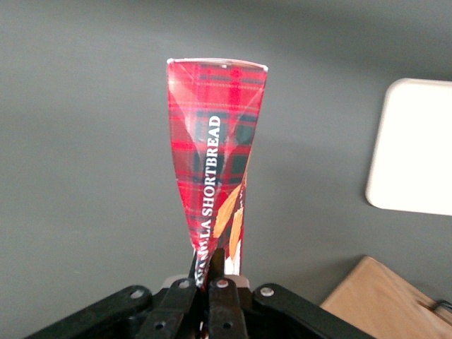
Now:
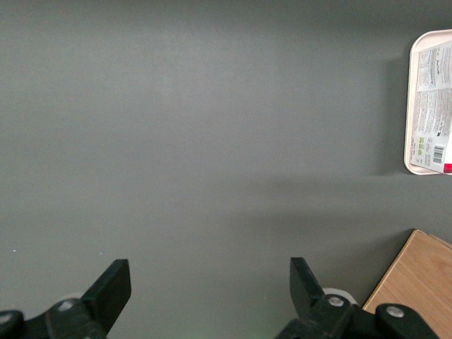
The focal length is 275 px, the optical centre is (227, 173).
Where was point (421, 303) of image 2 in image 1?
[356, 323]
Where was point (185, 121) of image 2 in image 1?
hidden
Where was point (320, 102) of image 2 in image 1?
[298, 127]
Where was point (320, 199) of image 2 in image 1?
[286, 216]
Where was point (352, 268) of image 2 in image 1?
[305, 282]
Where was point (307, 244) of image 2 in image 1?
[268, 254]
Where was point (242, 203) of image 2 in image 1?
hidden
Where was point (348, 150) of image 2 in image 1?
[317, 175]
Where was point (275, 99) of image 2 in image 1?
[257, 118]
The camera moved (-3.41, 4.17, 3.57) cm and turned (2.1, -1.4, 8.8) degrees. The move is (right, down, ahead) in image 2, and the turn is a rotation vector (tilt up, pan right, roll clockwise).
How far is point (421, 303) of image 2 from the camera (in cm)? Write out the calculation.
In image 1: (356, 323)
Lens distortion: small
Without the rotation = (356, 323) rotated by (-2.1, 1.4, -8.8) degrees = (390, 315)
Disparity in x = 390 - 421 = -31 px
Pixels from centre = 390 - 227 = 163 px
Depth = (focal length * move right - pixels from centre * move ahead) / disparity = (275 * (-3.41) - 163 * 3.57) / (-31) = (-937.75 - 581.91) / (-31) = -1519.66 / (-31) = 49.0 cm
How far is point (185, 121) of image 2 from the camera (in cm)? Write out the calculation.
In image 1: hidden, so can't triangulate
Depth by eye ≈ 55.0 cm
